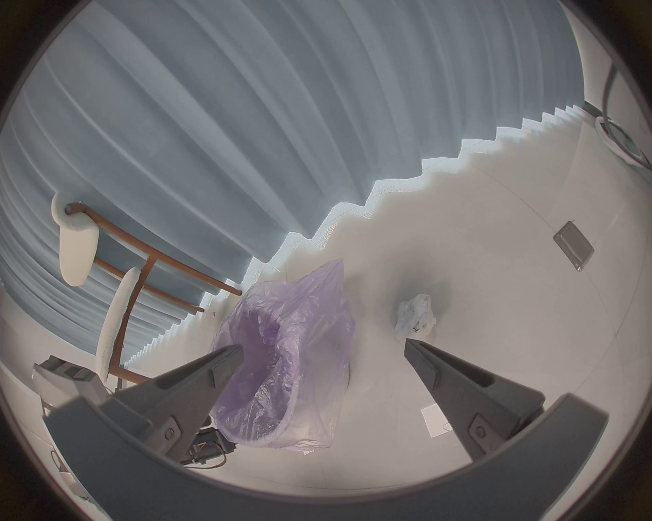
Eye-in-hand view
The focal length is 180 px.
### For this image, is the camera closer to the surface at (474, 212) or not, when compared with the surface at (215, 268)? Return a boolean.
True

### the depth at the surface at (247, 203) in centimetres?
It's about 55.4 centimetres away.

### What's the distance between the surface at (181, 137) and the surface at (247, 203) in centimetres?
The distance is about 29.0 centimetres.

